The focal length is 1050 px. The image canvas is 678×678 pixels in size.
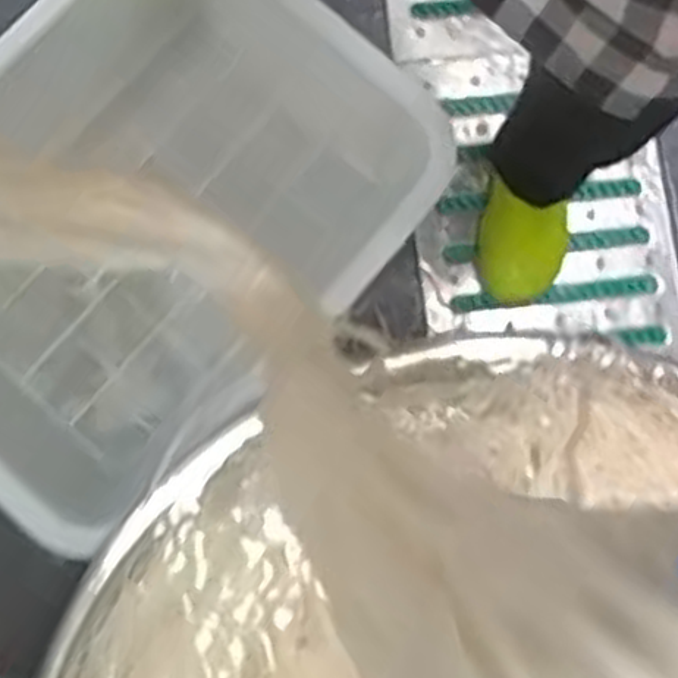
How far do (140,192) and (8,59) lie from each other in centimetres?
63.4

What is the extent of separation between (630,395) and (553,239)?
10.17 inches

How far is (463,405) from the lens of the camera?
975mm

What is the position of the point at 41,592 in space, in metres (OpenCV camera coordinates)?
(-0.324, 0.270, 1.196)

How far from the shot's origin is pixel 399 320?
1.183 meters

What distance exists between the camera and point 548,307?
3.861 feet

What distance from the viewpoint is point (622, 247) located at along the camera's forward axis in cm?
120.4

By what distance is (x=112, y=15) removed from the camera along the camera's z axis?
1185mm

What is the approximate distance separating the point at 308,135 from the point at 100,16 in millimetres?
282

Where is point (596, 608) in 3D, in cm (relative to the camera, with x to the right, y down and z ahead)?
(3.7, 3.8, 16.1)

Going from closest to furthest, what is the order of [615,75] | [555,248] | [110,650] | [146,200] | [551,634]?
[551,634], [146,200], [615,75], [110,650], [555,248]

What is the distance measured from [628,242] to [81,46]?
666 mm

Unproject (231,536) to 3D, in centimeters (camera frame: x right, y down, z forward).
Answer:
(-9.4, 16.7, 94.9)

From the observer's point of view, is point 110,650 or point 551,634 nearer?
point 551,634

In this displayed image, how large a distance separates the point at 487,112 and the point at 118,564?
0.646 metres

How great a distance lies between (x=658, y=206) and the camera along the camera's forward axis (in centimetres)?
120.7

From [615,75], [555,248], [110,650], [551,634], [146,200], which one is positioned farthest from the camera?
[555,248]

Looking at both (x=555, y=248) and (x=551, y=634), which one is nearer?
(x=551, y=634)

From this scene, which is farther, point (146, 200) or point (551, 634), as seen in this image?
point (146, 200)

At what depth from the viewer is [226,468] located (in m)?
0.963

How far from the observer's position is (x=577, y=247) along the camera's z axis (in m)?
1.198

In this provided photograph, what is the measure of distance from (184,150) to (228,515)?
452 mm

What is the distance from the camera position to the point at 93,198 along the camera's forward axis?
1.507ft
